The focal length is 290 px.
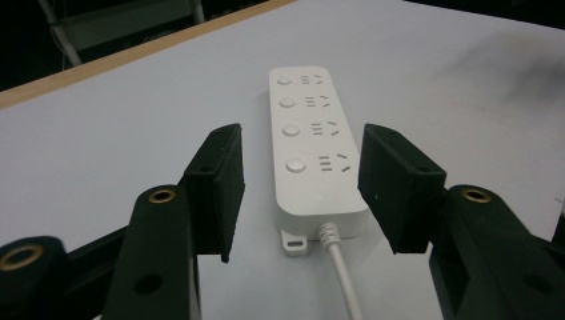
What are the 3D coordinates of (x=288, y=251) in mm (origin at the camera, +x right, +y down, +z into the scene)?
(4, 62, 196)

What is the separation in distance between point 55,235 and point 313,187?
0.655 ft

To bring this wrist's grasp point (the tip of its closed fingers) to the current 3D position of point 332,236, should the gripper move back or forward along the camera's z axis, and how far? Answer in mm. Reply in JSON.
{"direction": "forward", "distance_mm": 78}

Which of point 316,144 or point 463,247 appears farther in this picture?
point 316,144

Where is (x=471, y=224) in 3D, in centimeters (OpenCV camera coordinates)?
(4.3, 1.5, 6.5)

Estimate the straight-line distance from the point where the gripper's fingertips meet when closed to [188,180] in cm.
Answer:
4.4

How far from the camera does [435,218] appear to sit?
0.080 meters

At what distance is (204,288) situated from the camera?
0.609 ft

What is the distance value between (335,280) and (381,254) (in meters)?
0.039

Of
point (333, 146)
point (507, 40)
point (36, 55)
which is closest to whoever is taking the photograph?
point (333, 146)

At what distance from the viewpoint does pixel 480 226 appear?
6.4 centimetres

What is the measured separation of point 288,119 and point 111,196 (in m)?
0.167

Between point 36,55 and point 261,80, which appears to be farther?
point 36,55

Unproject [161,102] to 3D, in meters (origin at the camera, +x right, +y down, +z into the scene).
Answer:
(-0.148, -0.071, 0.353)

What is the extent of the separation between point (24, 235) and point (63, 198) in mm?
37

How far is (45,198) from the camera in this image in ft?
0.808

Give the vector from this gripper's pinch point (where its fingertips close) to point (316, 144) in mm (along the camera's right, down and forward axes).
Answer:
(23, -8, 130)

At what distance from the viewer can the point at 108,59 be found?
0.483m

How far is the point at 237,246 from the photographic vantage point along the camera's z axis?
0.681 ft

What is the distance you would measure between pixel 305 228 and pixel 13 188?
26.2 centimetres

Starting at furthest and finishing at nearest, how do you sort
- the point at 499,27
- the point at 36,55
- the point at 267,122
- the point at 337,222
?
the point at 36,55, the point at 499,27, the point at 267,122, the point at 337,222

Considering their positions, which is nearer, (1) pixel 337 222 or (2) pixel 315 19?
(1) pixel 337 222

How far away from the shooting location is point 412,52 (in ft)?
1.419

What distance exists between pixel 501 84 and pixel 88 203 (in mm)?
471

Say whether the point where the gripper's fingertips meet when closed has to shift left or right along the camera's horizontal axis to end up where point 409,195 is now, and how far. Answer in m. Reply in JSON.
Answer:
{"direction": "right", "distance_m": 0.030}

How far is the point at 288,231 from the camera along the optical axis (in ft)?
0.661

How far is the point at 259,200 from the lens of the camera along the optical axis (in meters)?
0.237
